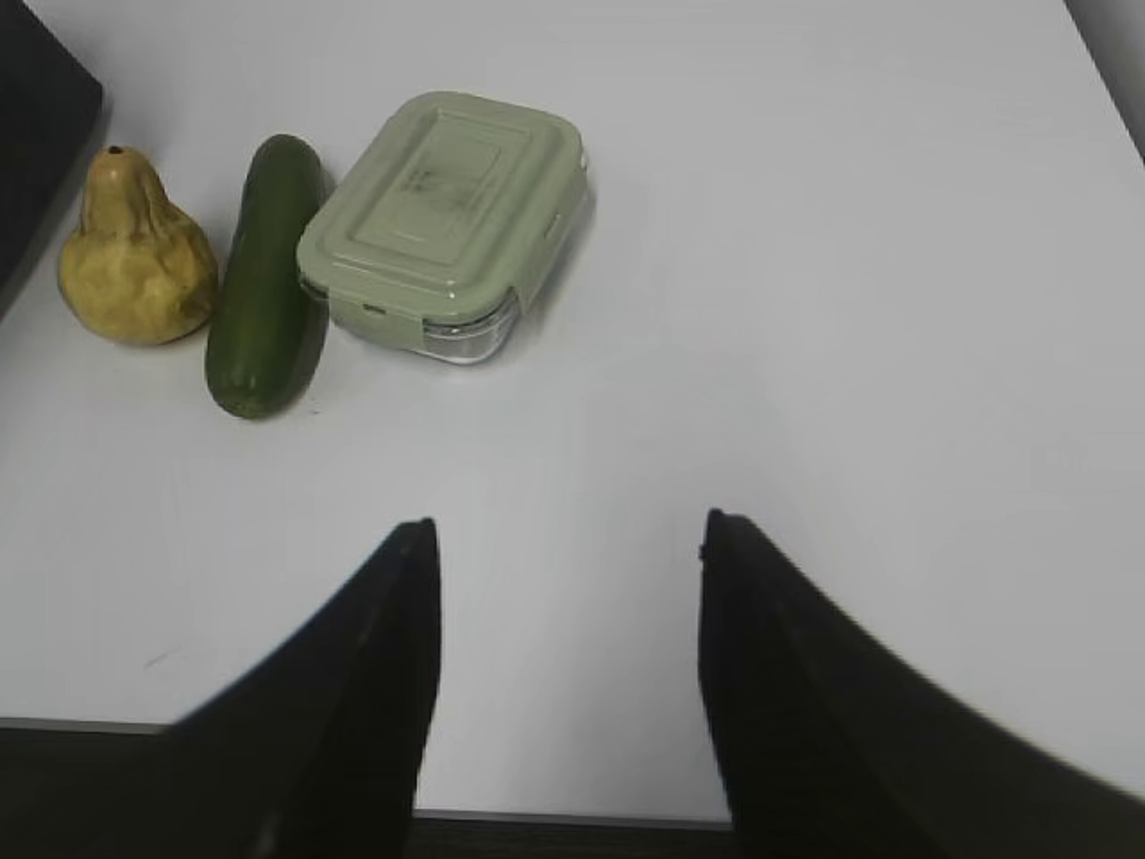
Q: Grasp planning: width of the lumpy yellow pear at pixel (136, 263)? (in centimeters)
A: Maybe 6.4 centimeters.
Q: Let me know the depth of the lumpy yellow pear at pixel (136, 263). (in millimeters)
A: 387 millimeters or so.
